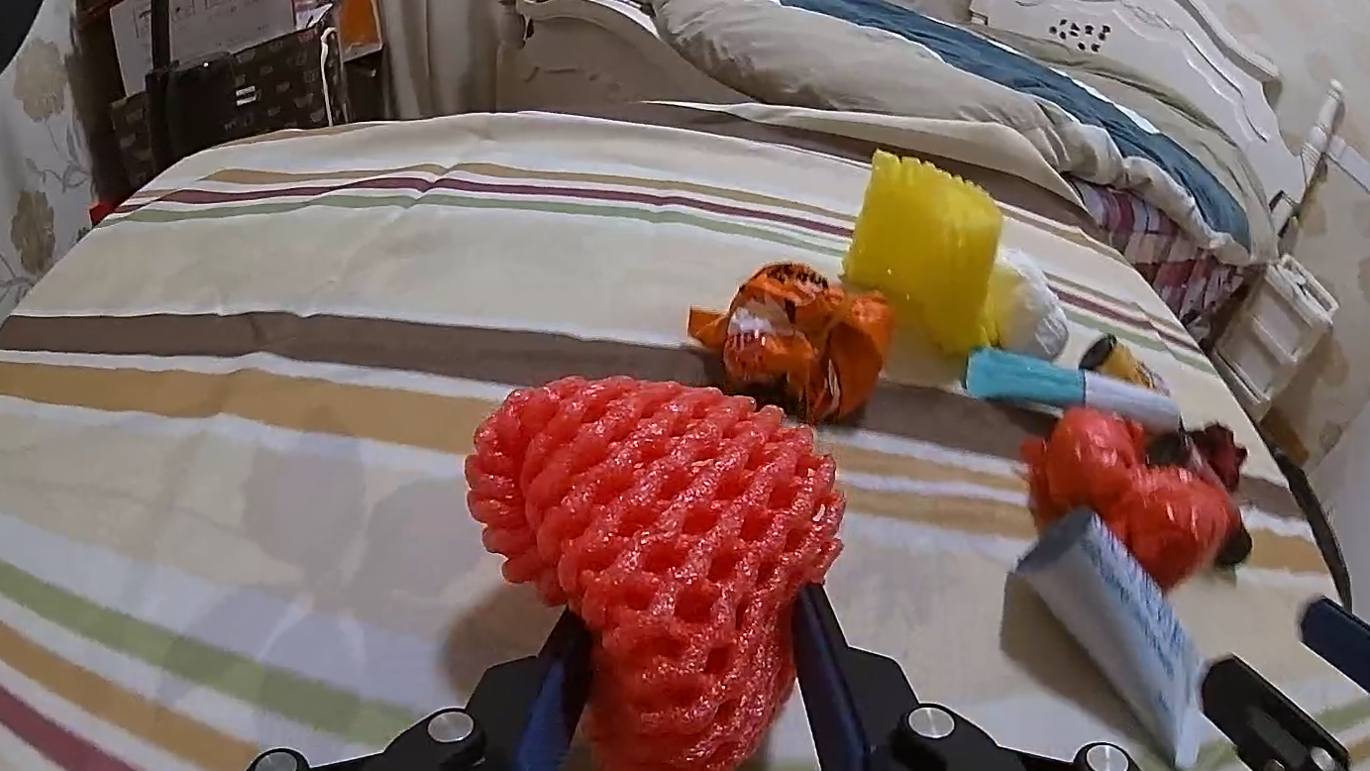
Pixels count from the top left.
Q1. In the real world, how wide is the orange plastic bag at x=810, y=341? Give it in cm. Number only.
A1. 5.4

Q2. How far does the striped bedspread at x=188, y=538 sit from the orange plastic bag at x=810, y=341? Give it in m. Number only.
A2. 0.205

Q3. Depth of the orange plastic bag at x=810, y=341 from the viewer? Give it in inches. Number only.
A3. 7.4

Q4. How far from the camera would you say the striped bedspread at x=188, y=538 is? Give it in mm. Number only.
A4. 135

